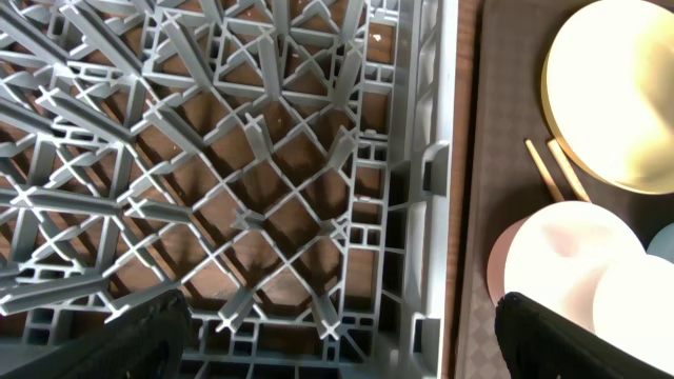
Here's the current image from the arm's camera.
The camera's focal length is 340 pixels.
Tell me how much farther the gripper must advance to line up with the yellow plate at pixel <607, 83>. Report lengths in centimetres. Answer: About 26.3 cm.
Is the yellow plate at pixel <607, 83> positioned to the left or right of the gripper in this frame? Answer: Right.
